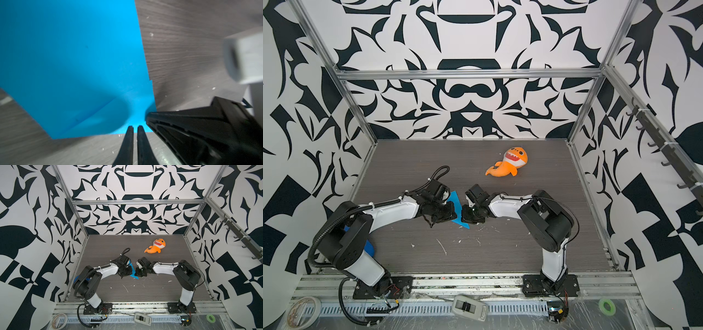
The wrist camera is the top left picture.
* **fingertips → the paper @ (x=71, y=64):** 0.081 m
